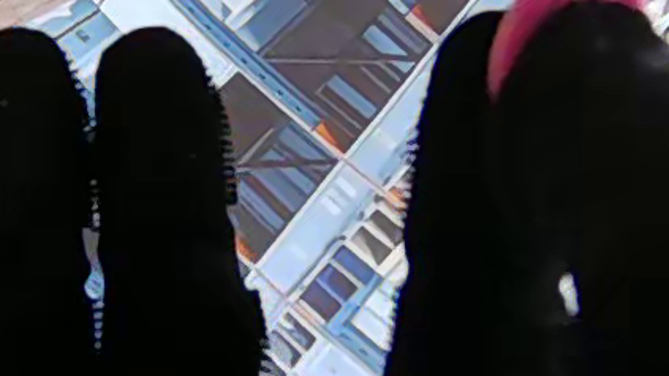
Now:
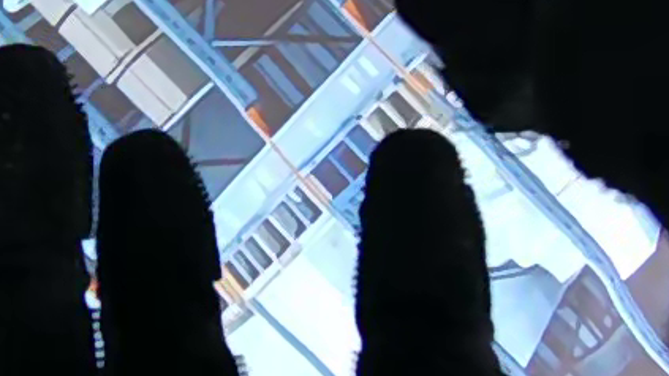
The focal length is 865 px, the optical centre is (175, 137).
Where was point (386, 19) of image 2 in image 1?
[360, 139]
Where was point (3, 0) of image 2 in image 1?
out of view
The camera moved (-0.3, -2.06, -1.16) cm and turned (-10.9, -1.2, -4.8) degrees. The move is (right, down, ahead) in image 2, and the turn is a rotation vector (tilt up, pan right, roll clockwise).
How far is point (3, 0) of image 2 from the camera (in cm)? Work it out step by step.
Match in image 1: out of view, so can't triangulate
Depth by eye ≈ 53.2 cm
